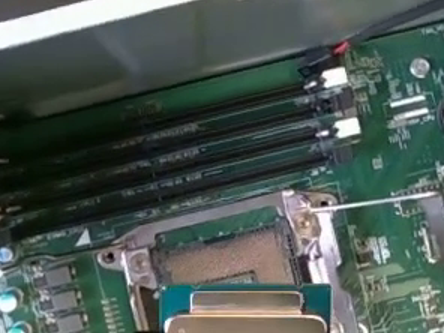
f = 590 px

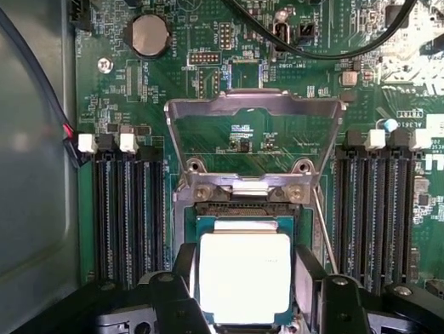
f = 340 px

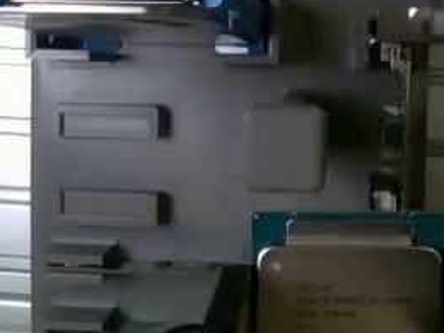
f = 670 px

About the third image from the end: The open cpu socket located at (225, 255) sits 24.7 centimetres from the camera.
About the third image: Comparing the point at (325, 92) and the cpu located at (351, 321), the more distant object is the point at (325, 92).
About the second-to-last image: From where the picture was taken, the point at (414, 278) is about 17.3 centimetres away.
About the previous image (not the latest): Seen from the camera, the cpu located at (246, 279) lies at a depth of 14.0 centimetres.
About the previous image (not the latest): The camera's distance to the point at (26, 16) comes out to 13.8 centimetres.
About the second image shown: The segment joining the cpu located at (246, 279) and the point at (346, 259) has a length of 6.2 centimetres.
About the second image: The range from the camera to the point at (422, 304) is 9.3 centimetres.
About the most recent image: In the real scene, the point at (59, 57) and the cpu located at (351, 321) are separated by 25.0 centimetres, point to point.
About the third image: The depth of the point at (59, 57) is 34.5 centimetres.
